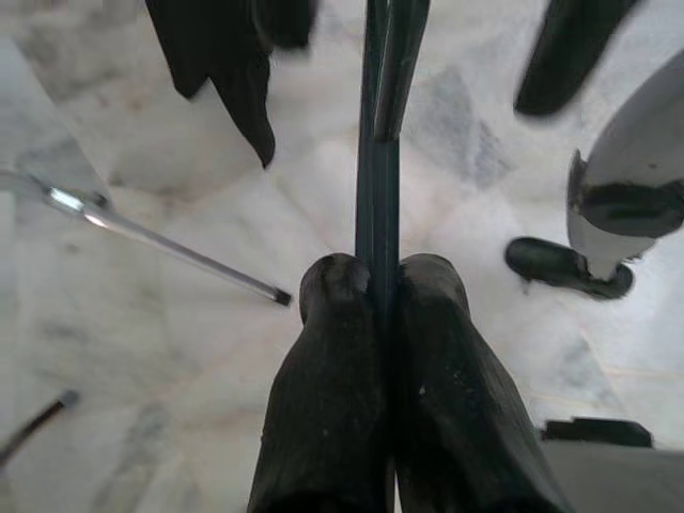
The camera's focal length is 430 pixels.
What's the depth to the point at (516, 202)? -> Along the camera's viewing axis, the point at (516, 202) is 72.1 cm out.
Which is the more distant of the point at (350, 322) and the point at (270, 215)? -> Between the point at (270, 215) and the point at (350, 322), the one that lies farther from the camera is the point at (270, 215).
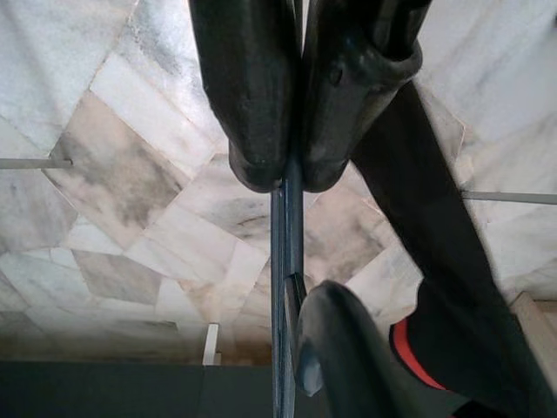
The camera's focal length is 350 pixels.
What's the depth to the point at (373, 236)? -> Along the camera's viewing axis, the point at (373, 236) is 105.8 cm out.
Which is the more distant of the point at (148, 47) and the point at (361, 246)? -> Between the point at (361, 246) and the point at (148, 47), the one that lies farther from the camera is the point at (361, 246).
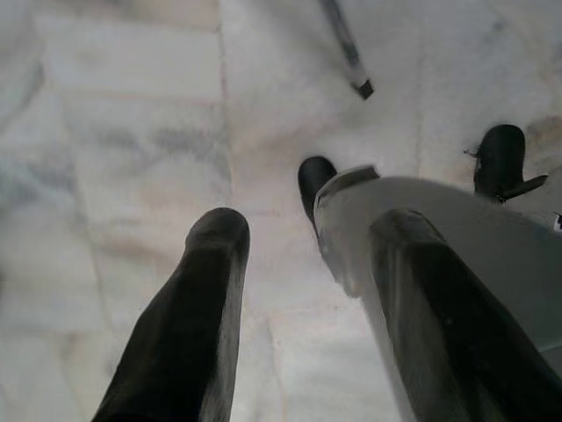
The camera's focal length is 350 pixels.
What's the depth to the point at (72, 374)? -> Along the camera's viewing axis, the point at (72, 374) is 69.0 cm out.
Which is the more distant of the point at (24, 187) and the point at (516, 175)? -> Between the point at (516, 175) and the point at (24, 187), the one that lies farther from the camera is the point at (24, 187).
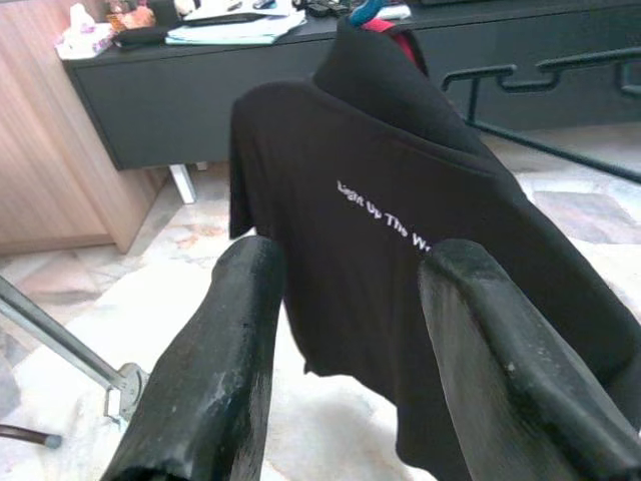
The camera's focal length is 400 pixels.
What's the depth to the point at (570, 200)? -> Along the camera's viewing axis, the point at (570, 200) is 126.5 cm out.
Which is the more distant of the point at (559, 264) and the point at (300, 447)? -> Between the point at (300, 447) and the point at (559, 264), the one that lies farther from the camera is the point at (300, 447).
